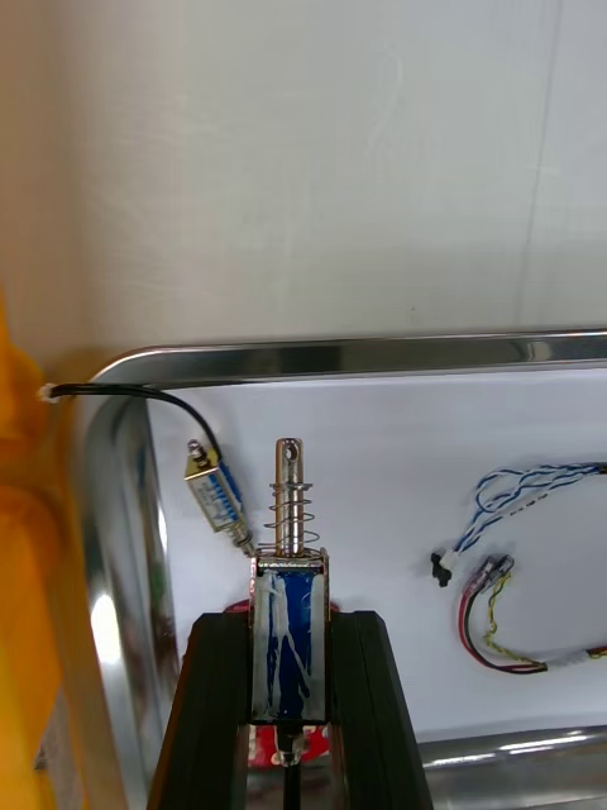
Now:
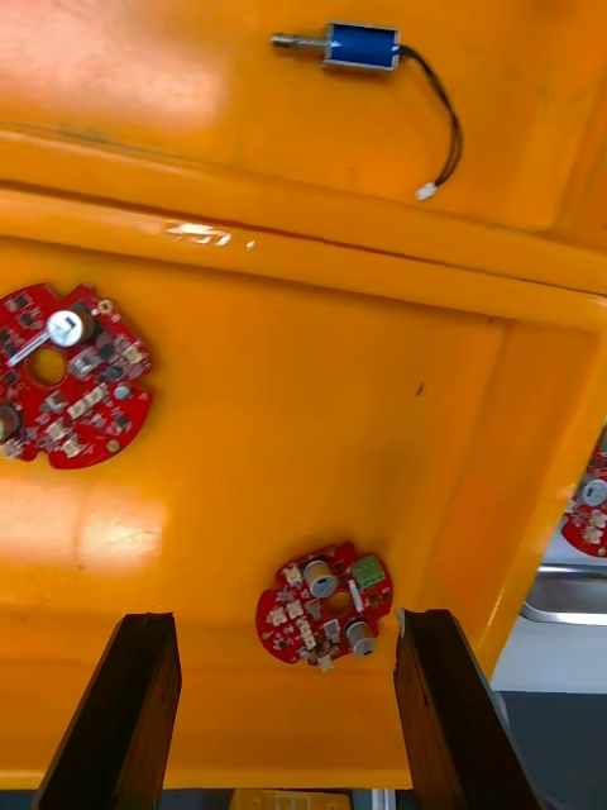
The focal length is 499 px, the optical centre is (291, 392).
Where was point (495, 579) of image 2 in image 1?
out of view
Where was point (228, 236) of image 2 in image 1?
out of view
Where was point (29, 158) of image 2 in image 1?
out of view
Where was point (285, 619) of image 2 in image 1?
out of view
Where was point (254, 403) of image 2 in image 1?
out of view
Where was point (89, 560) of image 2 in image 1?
out of view
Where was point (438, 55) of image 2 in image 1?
out of view
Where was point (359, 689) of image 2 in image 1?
out of view
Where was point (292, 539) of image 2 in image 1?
out of view
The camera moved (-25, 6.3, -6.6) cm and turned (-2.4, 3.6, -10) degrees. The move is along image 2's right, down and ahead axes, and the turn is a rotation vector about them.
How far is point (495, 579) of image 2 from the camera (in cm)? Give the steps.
Same point in image 1: out of view, so can't triangulate
Estimated depth ~ 25.5 cm
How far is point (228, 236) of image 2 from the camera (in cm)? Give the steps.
Same point in image 1: out of view, so can't triangulate
Estimated depth ~ 17.4 cm
